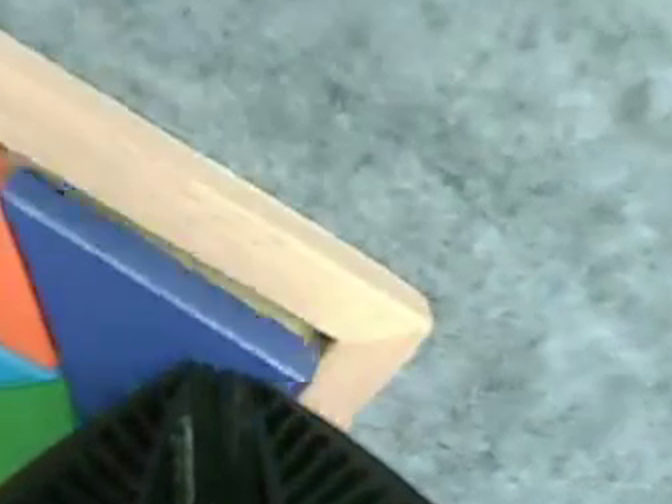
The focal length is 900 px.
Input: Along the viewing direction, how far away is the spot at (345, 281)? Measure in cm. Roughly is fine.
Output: 12
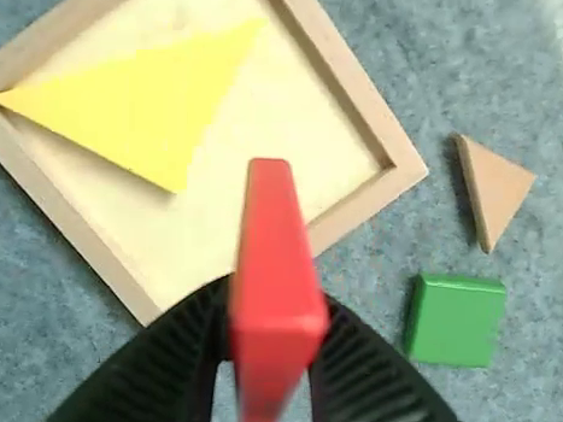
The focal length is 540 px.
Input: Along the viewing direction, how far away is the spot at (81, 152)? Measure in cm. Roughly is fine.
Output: 20
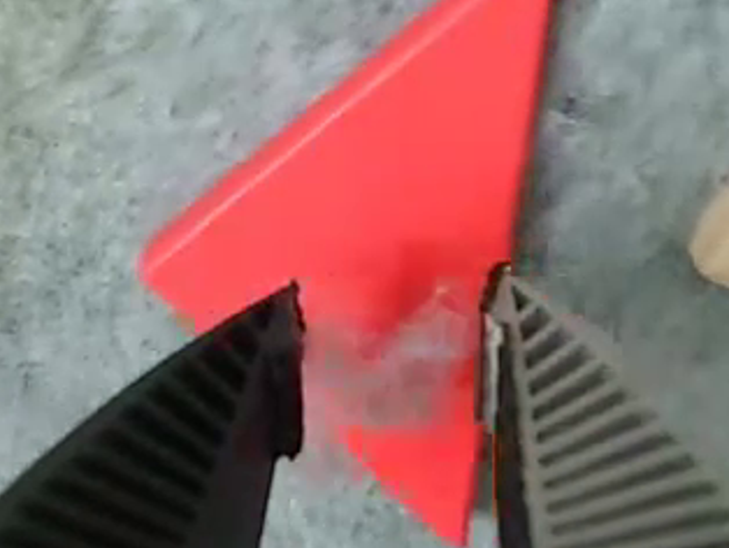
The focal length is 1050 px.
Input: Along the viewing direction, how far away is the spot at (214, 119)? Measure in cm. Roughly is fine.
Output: 14
